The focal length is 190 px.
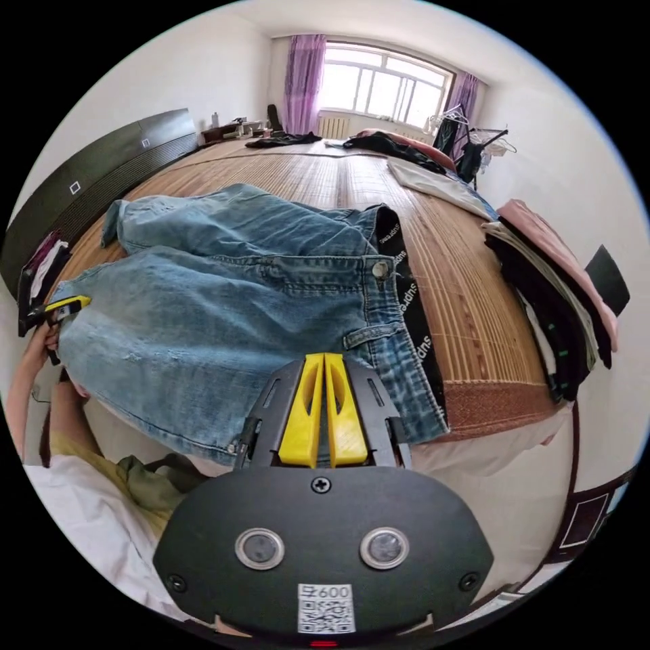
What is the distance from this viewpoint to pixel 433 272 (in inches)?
12.36

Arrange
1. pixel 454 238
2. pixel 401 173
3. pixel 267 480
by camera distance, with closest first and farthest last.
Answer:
pixel 267 480 → pixel 454 238 → pixel 401 173

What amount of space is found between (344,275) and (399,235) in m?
0.182

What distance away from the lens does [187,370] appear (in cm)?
21.6

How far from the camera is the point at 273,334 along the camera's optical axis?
0.809 ft

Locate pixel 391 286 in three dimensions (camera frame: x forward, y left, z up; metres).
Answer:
(0.270, -0.095, 0.072)

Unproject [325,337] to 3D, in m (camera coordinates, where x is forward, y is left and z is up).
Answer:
(0.245, 0.002, -0.003)

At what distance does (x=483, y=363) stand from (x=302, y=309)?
0.286m

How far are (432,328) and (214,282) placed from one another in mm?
343

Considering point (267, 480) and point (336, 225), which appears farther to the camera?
point (336, 225)

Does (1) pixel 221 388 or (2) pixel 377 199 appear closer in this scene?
(1) pixel 221 388

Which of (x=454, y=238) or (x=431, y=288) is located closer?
(x=431, y=288)

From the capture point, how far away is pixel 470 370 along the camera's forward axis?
225mm

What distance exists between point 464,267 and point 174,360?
566mm

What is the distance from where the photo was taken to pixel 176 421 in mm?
189

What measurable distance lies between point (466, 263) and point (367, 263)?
0.286 metres

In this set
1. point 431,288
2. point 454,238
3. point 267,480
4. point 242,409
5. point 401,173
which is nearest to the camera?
point 267,480

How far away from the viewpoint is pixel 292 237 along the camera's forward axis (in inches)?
12.05

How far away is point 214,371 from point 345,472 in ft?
0.739

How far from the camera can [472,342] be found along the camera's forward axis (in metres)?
0.248

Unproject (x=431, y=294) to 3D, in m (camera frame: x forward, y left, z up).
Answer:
(0.285, -0.173, 0.066)

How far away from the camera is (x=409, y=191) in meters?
0.558

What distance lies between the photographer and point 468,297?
0.295 metres
